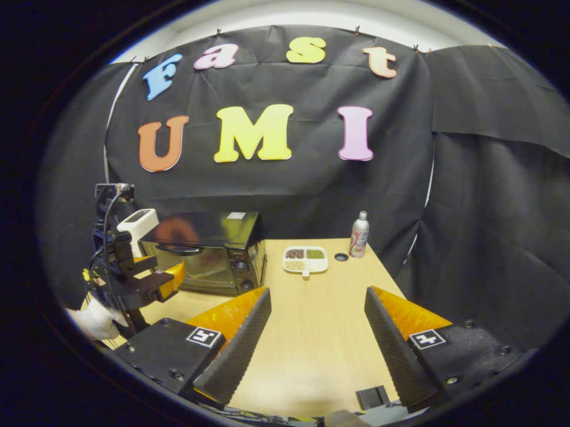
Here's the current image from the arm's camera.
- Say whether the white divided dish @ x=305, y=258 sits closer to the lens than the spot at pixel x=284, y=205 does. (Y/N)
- Y.
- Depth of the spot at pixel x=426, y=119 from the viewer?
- ~62.4 cm.
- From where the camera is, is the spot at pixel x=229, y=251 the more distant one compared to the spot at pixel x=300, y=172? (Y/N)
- N.
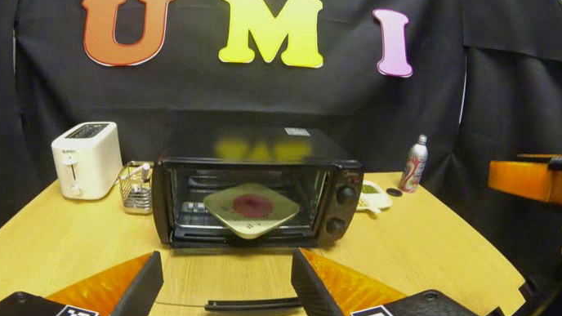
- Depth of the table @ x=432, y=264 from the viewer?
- ~40.5 cm.
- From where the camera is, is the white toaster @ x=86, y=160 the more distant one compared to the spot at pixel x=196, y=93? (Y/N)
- N.
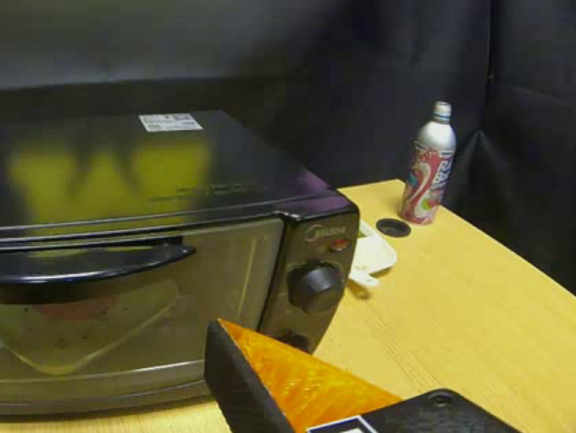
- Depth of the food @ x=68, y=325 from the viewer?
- ~20.3 cm.
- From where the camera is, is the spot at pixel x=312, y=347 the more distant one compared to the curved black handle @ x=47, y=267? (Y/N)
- Y.
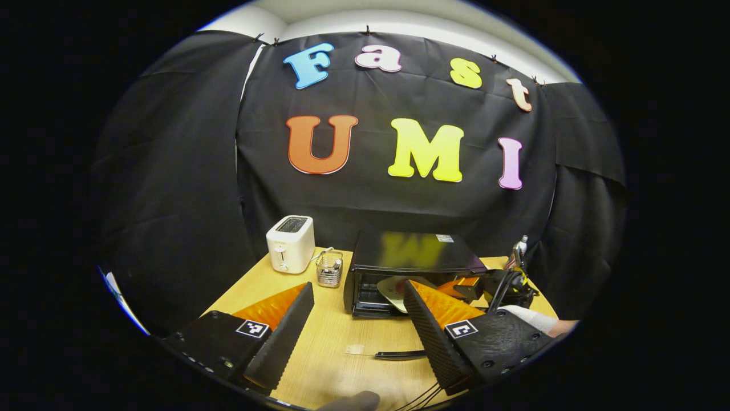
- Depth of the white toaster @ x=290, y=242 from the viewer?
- ~48.3 cm.
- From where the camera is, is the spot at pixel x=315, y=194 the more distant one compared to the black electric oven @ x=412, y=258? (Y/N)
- Y.
